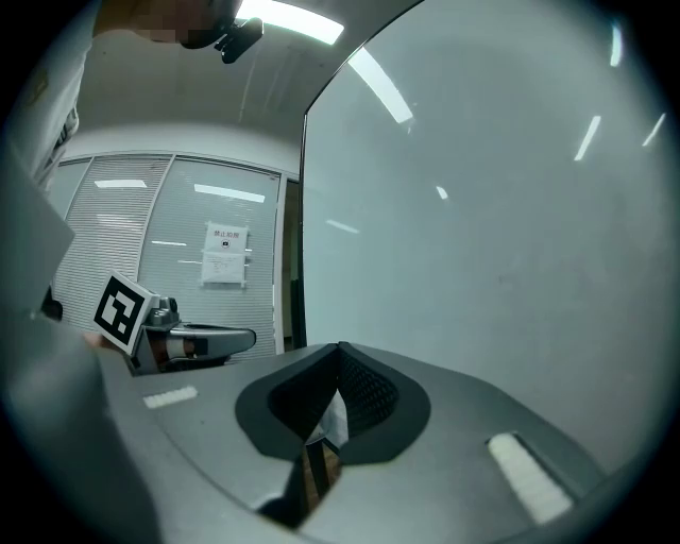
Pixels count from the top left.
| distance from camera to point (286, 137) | 1.528 m. |
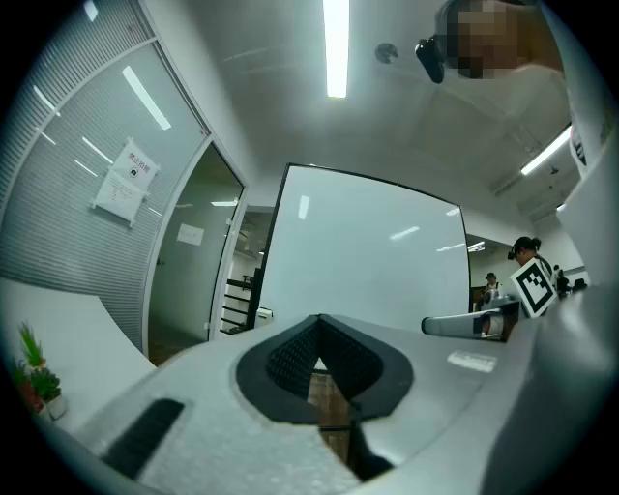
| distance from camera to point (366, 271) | 0.597 m. |
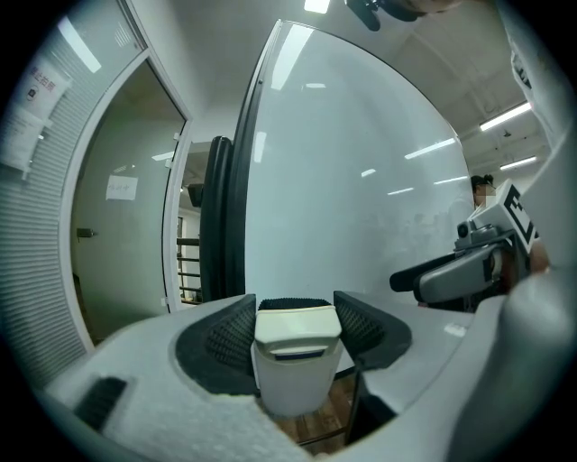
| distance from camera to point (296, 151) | 0.140 m. |
